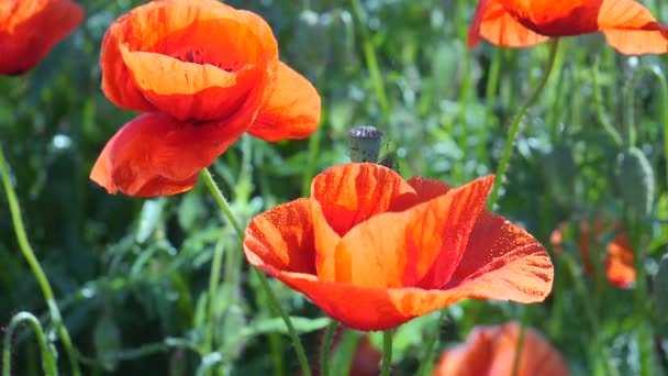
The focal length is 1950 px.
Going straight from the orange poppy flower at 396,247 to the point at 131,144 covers 9.6 cm.
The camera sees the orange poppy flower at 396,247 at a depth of 49.5 cm.
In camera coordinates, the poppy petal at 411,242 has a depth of 49.8 cm.
